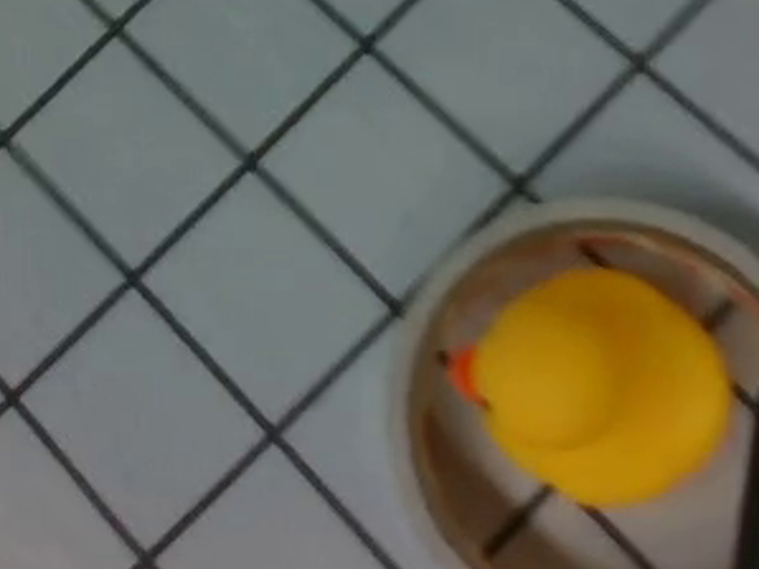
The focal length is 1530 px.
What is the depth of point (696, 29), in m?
0.36
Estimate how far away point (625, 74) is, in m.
0.36
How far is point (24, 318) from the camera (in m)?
0.38
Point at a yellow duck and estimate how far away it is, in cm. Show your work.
Position in the image: (600, 382)
Opposite edges: (506, 454), (696, 318)
Apparent size = √((696 − 506)² + (454 − 318)²) = 234 px
Actual size ≈ 5.1 cm
Distance from the camera = focal length × actual size ÷ apparent size = 1530 × 5.1 ÷ 234 = 33.3 cm
